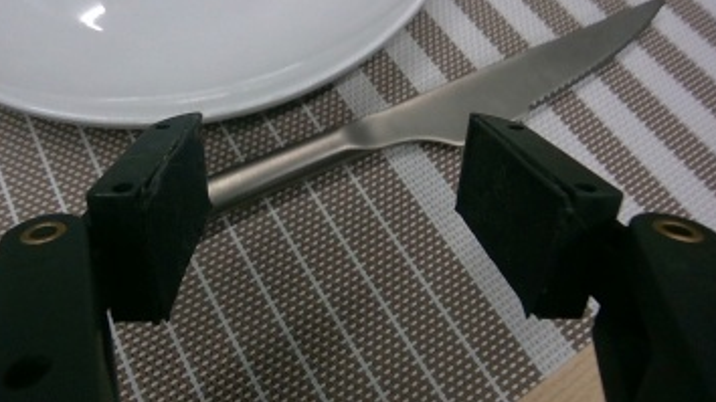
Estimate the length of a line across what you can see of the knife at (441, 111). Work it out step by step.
Actual span ~ 2.0 cm
Endpoints: (433, 91), (454, 144)
Apparent span = sqrt((454 - 433)**2 + (144 - 91)**2) = 57 px
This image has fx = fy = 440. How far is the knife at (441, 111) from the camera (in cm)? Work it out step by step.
Depth = focal length * actual span / apparent span = 440 * 2.0 / 57 = 15.4 cm
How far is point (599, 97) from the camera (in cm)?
15.7
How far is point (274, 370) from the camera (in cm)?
11.9
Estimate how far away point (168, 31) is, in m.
0.162
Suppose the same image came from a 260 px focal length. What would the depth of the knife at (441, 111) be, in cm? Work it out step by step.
Depth = focal length * actual span / apparent span = 260 * 2.0 / 57 = 9.1 cm
